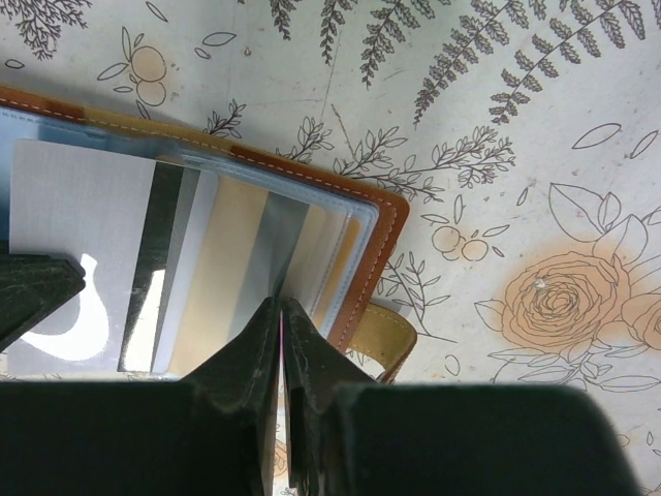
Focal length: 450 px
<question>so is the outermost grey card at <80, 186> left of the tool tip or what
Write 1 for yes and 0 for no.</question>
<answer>1</answer>
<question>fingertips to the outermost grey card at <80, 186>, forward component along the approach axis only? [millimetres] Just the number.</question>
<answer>15</answer>
